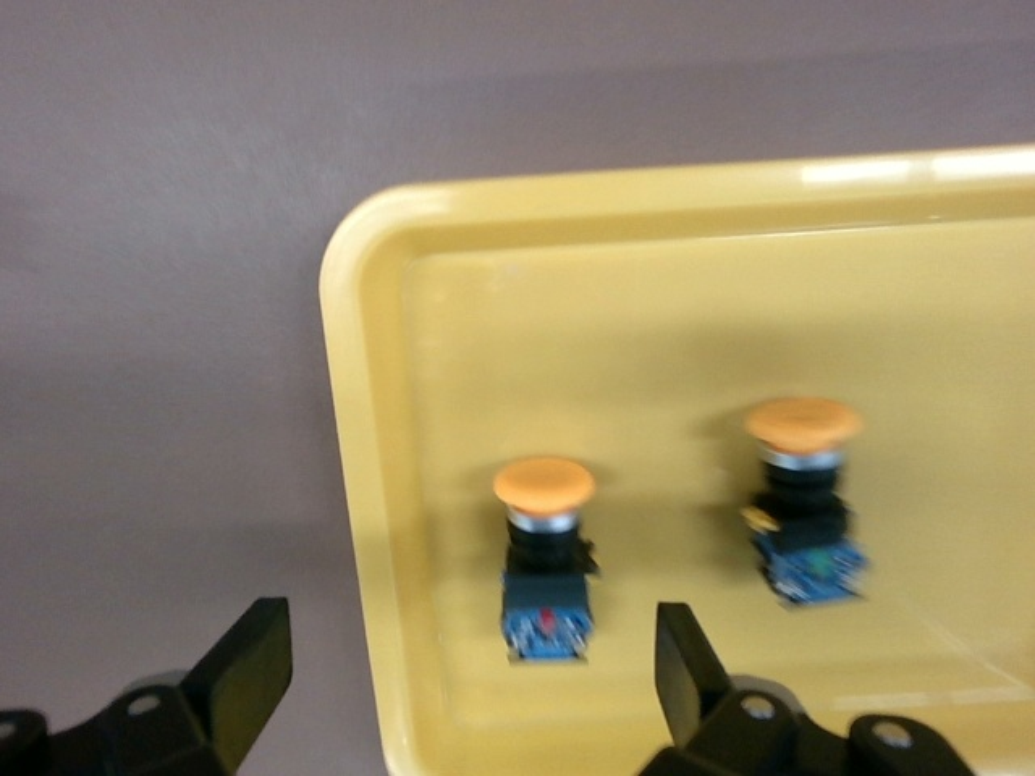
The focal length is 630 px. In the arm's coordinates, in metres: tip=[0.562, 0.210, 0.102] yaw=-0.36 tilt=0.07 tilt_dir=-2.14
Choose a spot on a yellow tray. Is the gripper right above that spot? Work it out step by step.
Yellow tray: pixel (602, 319)
Where the gripper would land: (495, 501)
Error right in the picture ~ 0.042 m
Error up in the picture ~ 0.070 m
Picture right, in the arm's axes = (cos(yaw), sin(yaw)) = (cos(-0.36), sin(-0.36)) = (0.936, -0.352)
Picture up, in the arm's axes = (-sin(yaw), cos(yaw)) = (0.352, 0.936)
Move = error right * picture right + error up * picture up = 0.042 * (0.936, -0.352) + 0.070 * (0.352, 0.936) = (0.064, 0.051) m
Target = tip + move = (0.562, 0.210) + (0.064, 0.051) = (0.626, 0.261) m
Distance to move = sqrt(0.064**2 + 0.051**2) = 0.082 m
Lined up (within 0.02 m)? 0.082 >= 0.02, so no
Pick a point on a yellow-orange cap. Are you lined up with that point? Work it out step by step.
Yellow-orange cap: pixel (537, 485)
Where the gripper would land: (495, 501)
Error right in the picture ~ 0.016 m
Error up in the picture ~ 0.006 m
Picture right, in the arm's axes = (cos(yaw), sin(yaw)) = (cos(-0.36), sin(-0.36)) = (0.936, -0.352)
Picture up, in the arm's axes = (-sin(yaw), cos(yaw)) = (0.352, 0.936)
Move = error right * picture right + error up * picture up = 0.016 * (0.936, -0.352) + 0.006 * (0.352, 0.936) = (0.017, 0.000) m
Target = tip + move = (0.562, 0.210) + (0.017, 0.000) = (0.579, 0.210) m
Distance to move = sqrt(0.017**2 + 0.000**2) = 0.017 m
Lined up (within 0.02 m)? 0.017 < 0.02, so yes
